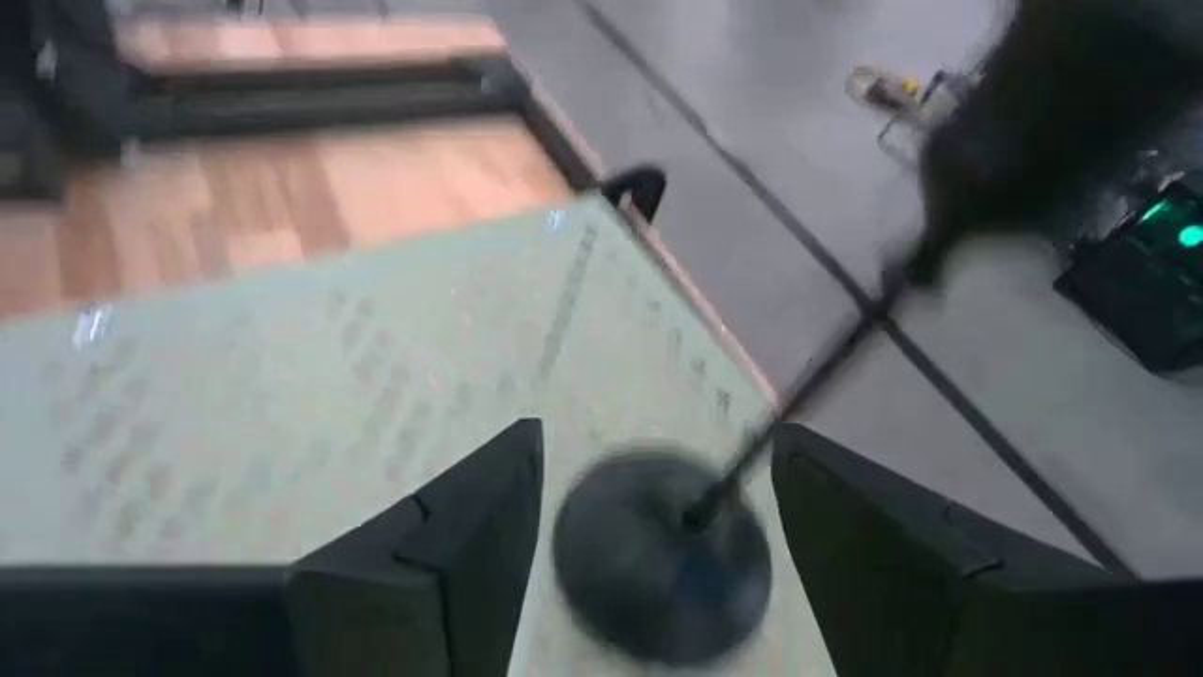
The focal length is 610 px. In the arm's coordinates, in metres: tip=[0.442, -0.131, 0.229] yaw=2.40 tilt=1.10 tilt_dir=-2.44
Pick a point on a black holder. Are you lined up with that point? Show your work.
Black holder: at (662, 551)
Going straight down, the gripper lands at: (564, 603)
Gap right in the picture ≈ 0.025 m
Gap up in the picture ≈ 0.012 m
Picture right, in the arm's axes = (cos(yaw), sin(yaw)) = (cos(2.40), sin(2.40)) = (-0.737, 0.675)
Picture up, in the arm's axes = (-sin(yaw), cos(yaw)) = (-0.675, -0.737)
Move = gap right · picture right + gap up · picture up = 0.025 · (-0.737, 0.675) + 0.012 · (-0.675, -0.737) = (-0.027, 0.008) m
New position = tip + move = (0.442, -0.131) + (-0.027, 0.008) = (0.415, -0.123) m
Length of the move = √((-0.027)² + 0.008²) = 0.028 m
Lined up (within 0.02 m)? 0.028 ≥ 0.02, so no
